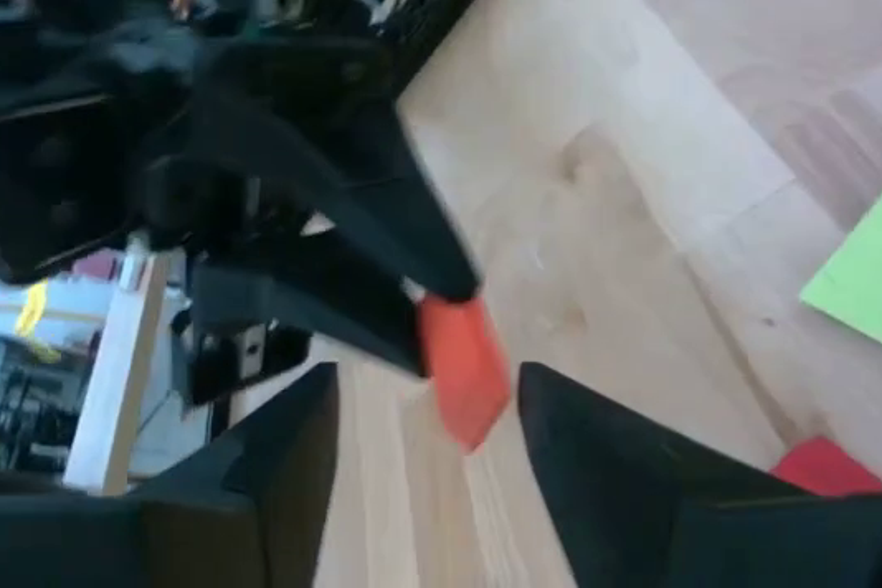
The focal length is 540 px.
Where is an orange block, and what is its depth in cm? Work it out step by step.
Pixel: (464, 355)
Edge pixels: (448, 302), (485, 434)
Size in the image = sqrt((485 - 448)^2 + (434 - 302)^2) = 137 px
Actual size: about 3.0 cm
Distance from the camera = focal length * actual size / size in the image = 540 * 3.0 / 137 = 11.8 cm
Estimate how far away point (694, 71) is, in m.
0.236
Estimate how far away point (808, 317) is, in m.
0.172
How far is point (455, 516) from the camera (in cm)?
27.4
